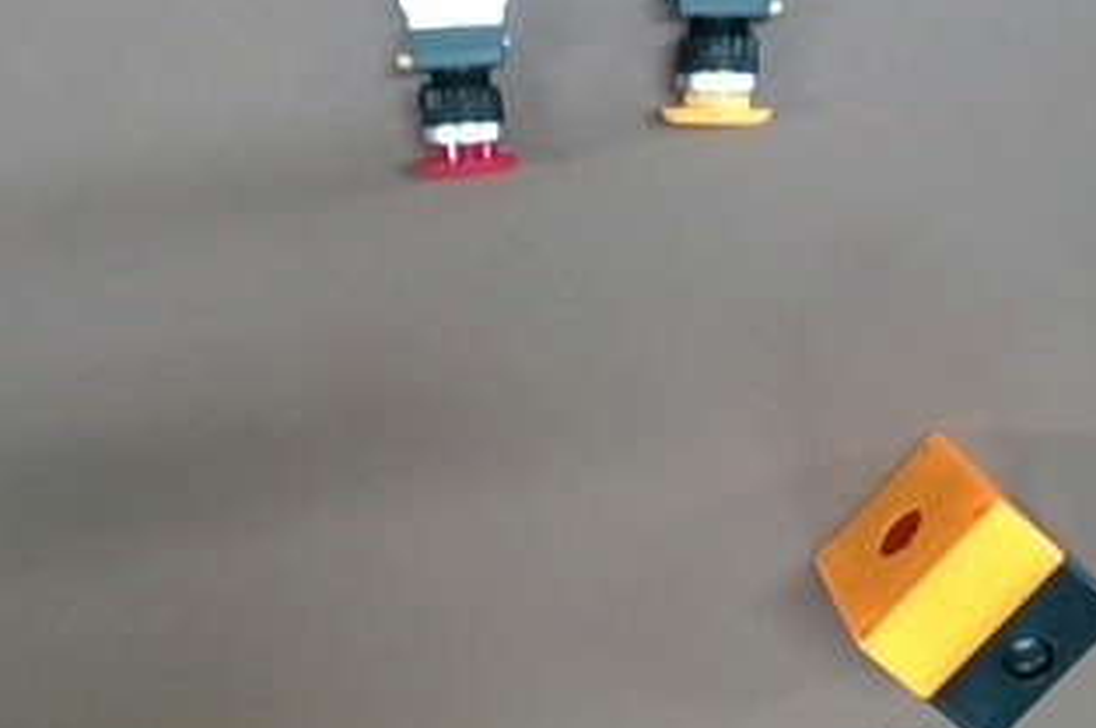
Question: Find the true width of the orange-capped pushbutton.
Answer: 0.070 m.

